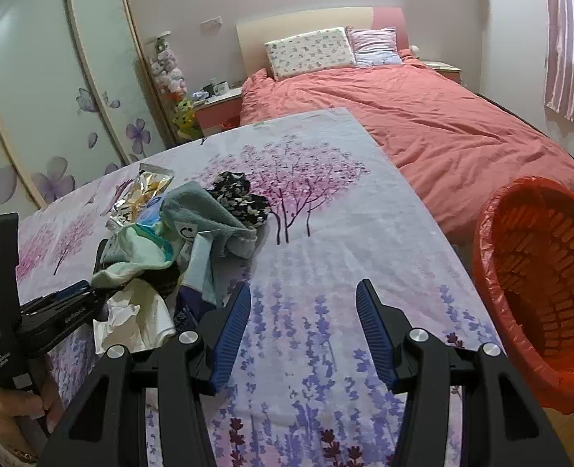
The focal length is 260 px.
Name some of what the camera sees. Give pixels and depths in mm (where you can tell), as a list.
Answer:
- grey-green sock (205,217): 199 mm
- coral quilt (430,125): 858 mm
- orange-lined basket (556,284)

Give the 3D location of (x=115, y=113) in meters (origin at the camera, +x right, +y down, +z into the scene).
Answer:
(-1.172, -0.777, 1.308)

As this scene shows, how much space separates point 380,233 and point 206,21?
7.506ft

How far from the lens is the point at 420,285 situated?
166 mm

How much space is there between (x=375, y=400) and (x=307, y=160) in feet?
0.887

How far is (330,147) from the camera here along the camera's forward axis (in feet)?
1.069

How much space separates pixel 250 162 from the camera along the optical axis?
1.113ft

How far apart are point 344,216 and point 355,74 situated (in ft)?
5.622

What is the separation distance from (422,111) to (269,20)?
149.0 centimetres

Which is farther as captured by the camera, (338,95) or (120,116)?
(120,116)

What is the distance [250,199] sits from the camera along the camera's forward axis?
233 millimetres

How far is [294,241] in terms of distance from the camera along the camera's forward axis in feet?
0.739

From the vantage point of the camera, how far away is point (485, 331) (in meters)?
0.127

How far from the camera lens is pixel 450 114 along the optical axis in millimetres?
894

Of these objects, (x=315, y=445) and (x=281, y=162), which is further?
(x=281, y=162)

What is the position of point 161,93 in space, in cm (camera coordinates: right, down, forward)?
(-109.6, -116.8, 178.5)

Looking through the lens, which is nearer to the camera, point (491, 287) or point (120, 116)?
point (491, 287)

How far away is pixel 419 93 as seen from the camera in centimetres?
112.8
